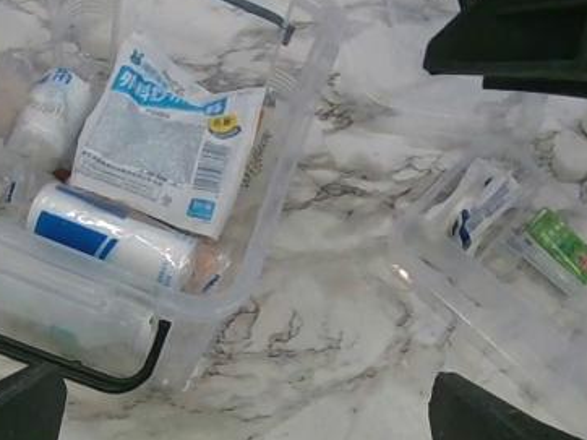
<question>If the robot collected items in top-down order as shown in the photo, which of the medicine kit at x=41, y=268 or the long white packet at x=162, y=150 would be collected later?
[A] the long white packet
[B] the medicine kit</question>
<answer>[B] the medicine kit</answer>
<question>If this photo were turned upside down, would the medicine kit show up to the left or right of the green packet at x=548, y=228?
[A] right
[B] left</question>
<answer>[A] right</answer>
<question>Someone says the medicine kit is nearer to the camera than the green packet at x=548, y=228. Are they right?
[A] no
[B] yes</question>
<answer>[B] yes</answer>
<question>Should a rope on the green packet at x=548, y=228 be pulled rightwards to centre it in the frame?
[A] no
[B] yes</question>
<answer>[A] no</answer>
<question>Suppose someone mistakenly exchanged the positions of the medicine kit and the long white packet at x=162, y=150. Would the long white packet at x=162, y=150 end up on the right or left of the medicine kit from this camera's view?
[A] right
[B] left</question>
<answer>[B] left</answer>
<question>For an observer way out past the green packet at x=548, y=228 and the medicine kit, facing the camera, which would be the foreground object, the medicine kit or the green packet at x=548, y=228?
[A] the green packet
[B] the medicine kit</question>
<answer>[A] the green packet</answer>
